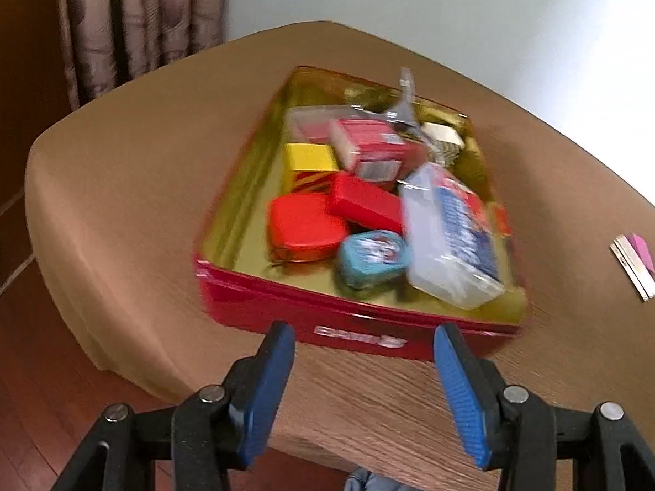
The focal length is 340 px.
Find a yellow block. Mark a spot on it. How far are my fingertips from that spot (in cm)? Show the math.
Where the fingertips would meet: pixel (361, 324), depth ≈ 13.1 cm
Yellow block: pixel (308, 165), depth ≈ 23.2 cm
Forward = object depth − fingertip depth = 23.2 − 13.1 = 10.1 cm
Right of the fingertips ≈ -3.7 cm
Down from the fingertips ≈ -8.3 cm
Straight-line distance = √(forward² + right² + down²) = √(10.1² + (-3.7)² + (-8.3)²) = 13.6 cm
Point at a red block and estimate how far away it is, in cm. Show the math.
Location: (355, 201)
Edges: (331, 189), (401, 217)
Apparent size = √((401 − 331)² + (217 − 189)²) = 75 px
True size ≈ 5.2 cm
Depth = focal length × true size / apparent size = 340 × 5.2 / 75 = 23.6 cm
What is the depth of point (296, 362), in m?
0.181
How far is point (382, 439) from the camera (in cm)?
16.3
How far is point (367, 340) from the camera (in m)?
0.175
